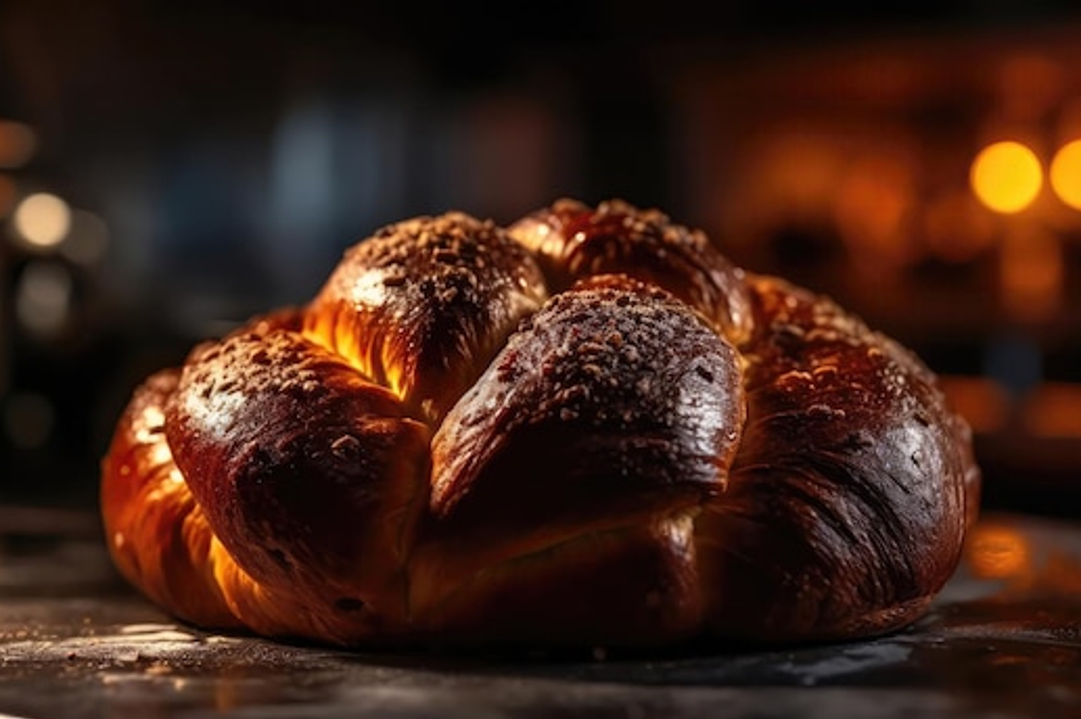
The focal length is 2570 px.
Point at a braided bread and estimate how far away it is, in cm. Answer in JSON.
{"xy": [546, 452], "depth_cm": 69.2}
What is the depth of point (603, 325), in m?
0.72
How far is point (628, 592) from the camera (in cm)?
69.4
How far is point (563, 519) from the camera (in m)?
0.69
